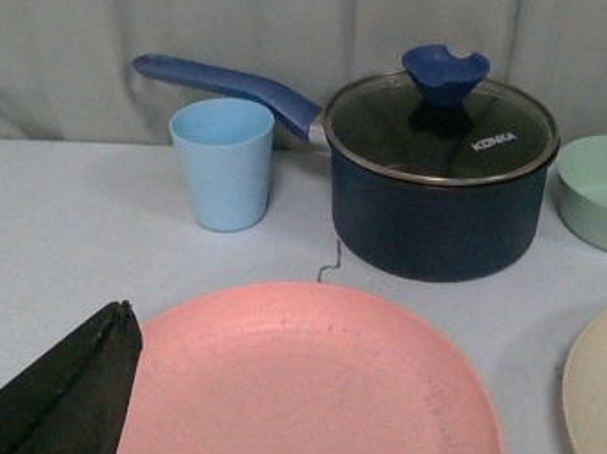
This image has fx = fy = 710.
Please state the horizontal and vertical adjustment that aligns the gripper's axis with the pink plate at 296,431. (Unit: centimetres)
left 3.7cm and down 25.5cm

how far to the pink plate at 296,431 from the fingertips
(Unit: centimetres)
~31.7cm

